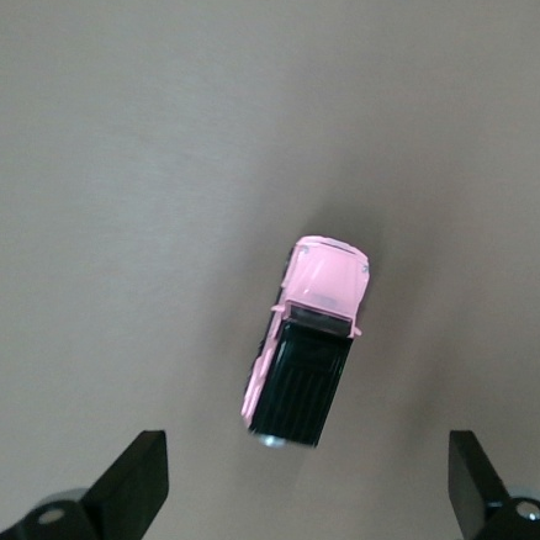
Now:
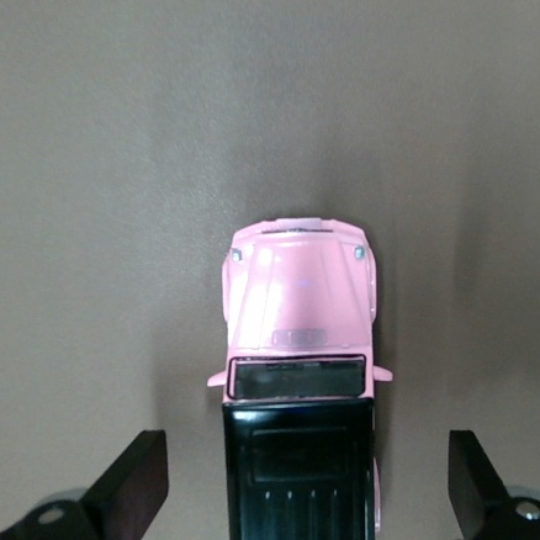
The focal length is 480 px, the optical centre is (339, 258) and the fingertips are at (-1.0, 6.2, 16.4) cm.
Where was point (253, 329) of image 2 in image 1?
[301, 289]
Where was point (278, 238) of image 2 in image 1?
[325, 247]
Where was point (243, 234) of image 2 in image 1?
[308, 239]
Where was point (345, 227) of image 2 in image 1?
[360, 254]
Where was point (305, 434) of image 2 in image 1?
[318, 344]
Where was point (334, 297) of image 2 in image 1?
[345, 286]
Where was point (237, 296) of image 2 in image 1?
[298, 270]
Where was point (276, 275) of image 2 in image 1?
[320, 266]
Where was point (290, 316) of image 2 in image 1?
[321, 288]
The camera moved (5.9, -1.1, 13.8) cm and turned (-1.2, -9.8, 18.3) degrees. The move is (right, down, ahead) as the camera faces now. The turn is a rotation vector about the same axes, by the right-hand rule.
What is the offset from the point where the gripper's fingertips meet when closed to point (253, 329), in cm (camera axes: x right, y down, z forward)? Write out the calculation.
Same point in image 1: (301, 289)
Lens distortion: small
Corrected for the turn = (301, 289) rotated by (1.2, 9.8, -18.3) degrees = (392, 276)
Shift in x = 392 − 253 = 139 px
Pixels from centre = 392 − 339 = 53 px
Depth = (focal length × move right − pixels from centre × move ahead) ÷ shift = (480 × 5.9 − 53 × 13.8) ÷ 139 = (2832 − 731.4) ÷ 139 = 2100.6 ÷ 139 = 15.1 cm
Right of the camera = (x − centre x) × depth ÷ focal length = (253 − 339) × 15.1 ÷ 480 = -2.7 cm
Down from the camera = (y − centre y) × depth ÷ focal length = (329 − 258) × 15.1 ÷ 480 = 2.2 cm
Offset = (right, down, depth) − fingertips = (-2.7, 2.2, 15.1) − (-1.0, 6.2, 16.4) = (-1.7, -4.0, -1.3) cm
Between the fingers? no
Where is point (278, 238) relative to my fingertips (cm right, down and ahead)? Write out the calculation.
Same point in image 1: (325, 247)
Lens distortion: small
Corrected for the turn = (325, 247) rotated by (1.2, 9.8, -18.3) degrees = (402, 229)
Shift in x = 402 − 278 = 124 px
Pixels from centre = 402 − 339 = 63 px
Depth = (focal length × move right − pixels from centre × move ahead) ÷ shift = (480 × 5.9 − 63 × 13.8) ÷ 124 = (2832 − 869.4) ÷ 124 = 1962.6 ÷ 124 = 15.8 cm
Right of the camera = (x − centre x) × depth ÷ focal length = (278 − 339) × 15.8 ÷ 480 = -2.0 cm
Down from the camera = (y − centre y) × depth ÷ focal length = (238 − 258) × 15.8 ÷ 480 = -0.7 cm
Offset = (right, down, depth) − fingertips = (-2.0, -0.7, 15.8) − (-1.0, 6.2, 16.4) = (-1.0, -6.9, -0.6) cm
Between the fingers? no
